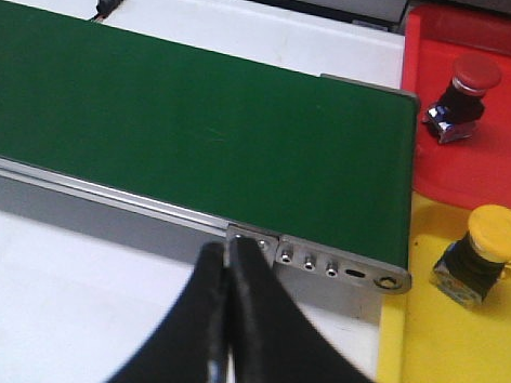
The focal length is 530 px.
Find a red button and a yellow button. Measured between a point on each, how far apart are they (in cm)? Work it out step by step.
Red button: pixel (475, 70), depth ≈ 42.5 cm
Yellow button: pixel (500, 233), depth ≈ 33.1 cm
Gap across the image ≈ 11.5 cm
Depth gap = 42.5 - 33.1 = 9.4 cm
Distance = √(gap across the image² + depth gap²) = √(11.5² + 9.4²) = 14.9 cm
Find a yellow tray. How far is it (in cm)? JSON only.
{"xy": [505, 354], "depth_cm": 35.8}
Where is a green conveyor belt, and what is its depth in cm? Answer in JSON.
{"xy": [227, 137], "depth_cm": 37.5}
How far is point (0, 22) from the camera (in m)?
0.44
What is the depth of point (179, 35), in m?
0.55
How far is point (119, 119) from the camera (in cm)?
37.7
